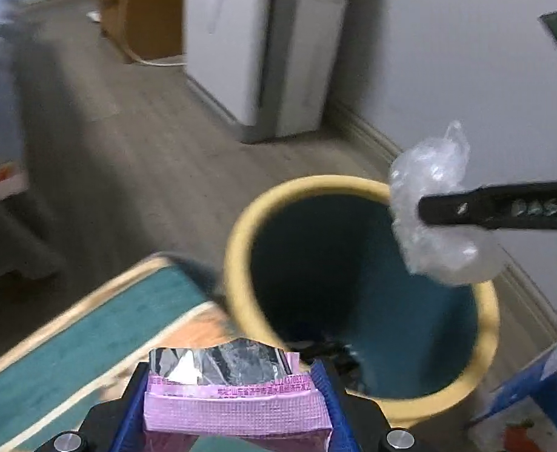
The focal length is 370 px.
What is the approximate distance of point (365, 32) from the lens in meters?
0.790

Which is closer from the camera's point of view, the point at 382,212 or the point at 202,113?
the point at 382,212

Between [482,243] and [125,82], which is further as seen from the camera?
[125,82]

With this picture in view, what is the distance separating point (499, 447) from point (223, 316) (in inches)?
18.60

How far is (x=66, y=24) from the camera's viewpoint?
1578 mm

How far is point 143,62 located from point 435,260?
1.271m

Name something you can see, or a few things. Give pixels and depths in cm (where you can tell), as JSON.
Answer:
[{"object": "pink snack wrapper", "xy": [236, 408], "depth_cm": 8.4}, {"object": "white appliance", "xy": [266, 16], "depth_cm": 66.5}, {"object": "clear bag", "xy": [430, 168]}, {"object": "bin", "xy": [363, 192], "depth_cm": 39.8}]

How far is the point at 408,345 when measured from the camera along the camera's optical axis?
443 mm

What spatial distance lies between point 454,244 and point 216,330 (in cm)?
18.5

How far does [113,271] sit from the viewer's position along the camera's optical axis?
574mm

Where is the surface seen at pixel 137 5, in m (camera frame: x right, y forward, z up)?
(-0.435, 1.021, 0.755)

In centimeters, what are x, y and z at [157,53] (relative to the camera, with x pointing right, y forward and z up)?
(-41.1, 119.8, 63.8)

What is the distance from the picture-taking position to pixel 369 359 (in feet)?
1.654

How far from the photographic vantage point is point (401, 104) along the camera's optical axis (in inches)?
31.22

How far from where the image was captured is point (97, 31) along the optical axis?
4.816 ft

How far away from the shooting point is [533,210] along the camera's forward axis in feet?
0.403

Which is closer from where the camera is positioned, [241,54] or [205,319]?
[205,319]
